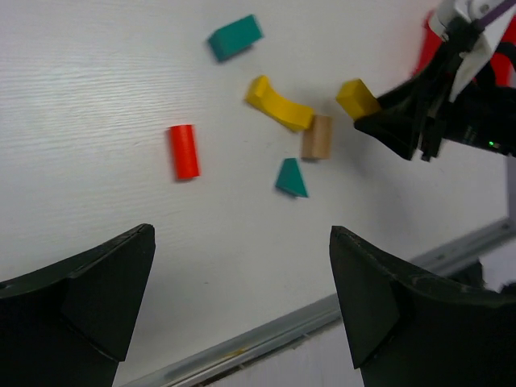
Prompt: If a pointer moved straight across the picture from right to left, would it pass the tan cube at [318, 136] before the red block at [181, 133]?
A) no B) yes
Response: B)

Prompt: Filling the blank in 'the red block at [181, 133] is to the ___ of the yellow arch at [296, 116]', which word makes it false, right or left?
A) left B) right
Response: B)

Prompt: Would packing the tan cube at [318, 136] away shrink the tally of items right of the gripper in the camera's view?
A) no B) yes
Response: B)

